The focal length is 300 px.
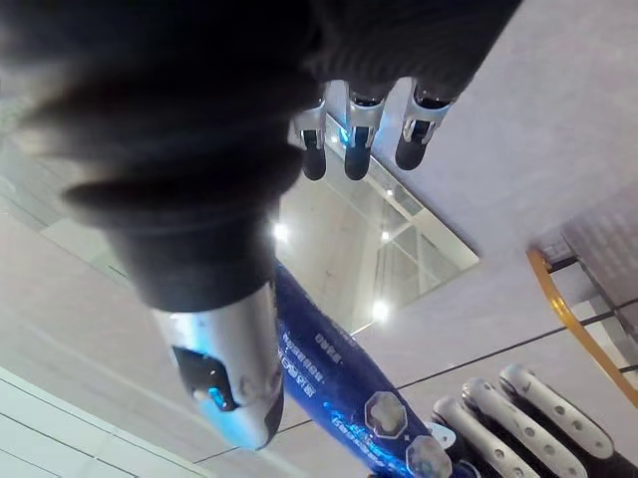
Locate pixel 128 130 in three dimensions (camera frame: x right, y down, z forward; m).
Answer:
(-0.028, -0.018, 0.045)

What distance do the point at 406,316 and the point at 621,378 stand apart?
0.32 m

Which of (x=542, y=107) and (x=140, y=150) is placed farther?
(x=542, y=107)

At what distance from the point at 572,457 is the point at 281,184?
0.710ft

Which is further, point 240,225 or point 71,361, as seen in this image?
point 71,361

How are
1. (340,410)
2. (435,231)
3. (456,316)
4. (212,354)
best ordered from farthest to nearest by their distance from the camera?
(456,316) → (435,231) → (340,410) → (212,354)

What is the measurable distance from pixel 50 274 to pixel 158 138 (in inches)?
39.79

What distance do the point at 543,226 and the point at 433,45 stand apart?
452 millimetres

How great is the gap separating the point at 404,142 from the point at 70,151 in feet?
0.48

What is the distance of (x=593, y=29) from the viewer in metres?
0.28

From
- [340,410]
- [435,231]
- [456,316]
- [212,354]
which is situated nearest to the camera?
[212,354]

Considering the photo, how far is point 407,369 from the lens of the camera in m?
0.68

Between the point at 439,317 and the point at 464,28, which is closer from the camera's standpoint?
the point at 464,28

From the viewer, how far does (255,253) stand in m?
0.06

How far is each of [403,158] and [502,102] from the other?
256 mm

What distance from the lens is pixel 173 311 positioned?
0.207ft

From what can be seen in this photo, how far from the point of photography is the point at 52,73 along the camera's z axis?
3.9 cm

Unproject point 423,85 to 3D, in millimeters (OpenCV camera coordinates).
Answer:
(28, -41, 75)

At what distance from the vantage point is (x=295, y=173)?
66mm

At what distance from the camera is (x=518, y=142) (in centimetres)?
35.1

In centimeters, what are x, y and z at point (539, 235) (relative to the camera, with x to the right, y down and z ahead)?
(31.8, -2.0, 41.7)

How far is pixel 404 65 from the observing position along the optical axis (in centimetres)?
6.6

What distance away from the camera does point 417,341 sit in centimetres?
61.1
